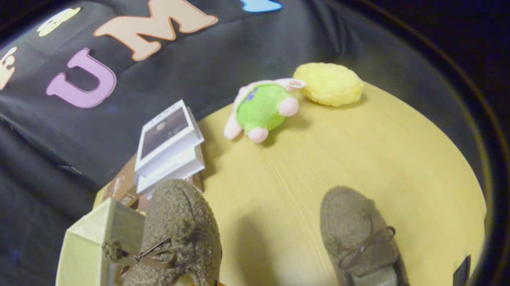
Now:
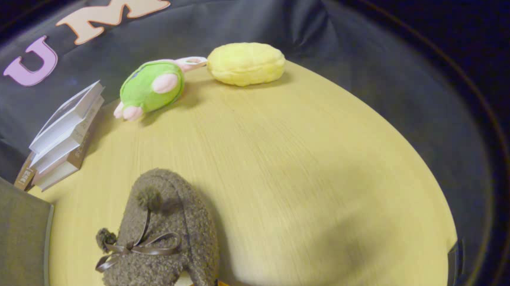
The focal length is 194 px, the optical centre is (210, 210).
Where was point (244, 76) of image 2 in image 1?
[342, 99]
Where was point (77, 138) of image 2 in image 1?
[200, 160]
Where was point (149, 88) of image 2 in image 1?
[273, 110]
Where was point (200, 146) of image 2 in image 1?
[337, 165]
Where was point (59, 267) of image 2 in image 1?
out of view
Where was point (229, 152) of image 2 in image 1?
[362, 168]
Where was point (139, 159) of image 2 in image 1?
[282, 178]
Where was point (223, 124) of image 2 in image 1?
[345, 144]
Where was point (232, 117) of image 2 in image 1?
[348, 138]
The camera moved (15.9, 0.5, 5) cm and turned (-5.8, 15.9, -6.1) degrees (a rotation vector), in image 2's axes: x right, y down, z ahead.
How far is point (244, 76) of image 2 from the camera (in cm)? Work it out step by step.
Same point in image 1: (342, 99)
Lens distortion: too large to triangulate
Depth ≈ 26.6 cm
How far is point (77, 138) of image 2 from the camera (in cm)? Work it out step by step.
Same point in image 1: (200, 160)
Lens distortion: too large to triangulate
Depth ≈ 30.0 cm
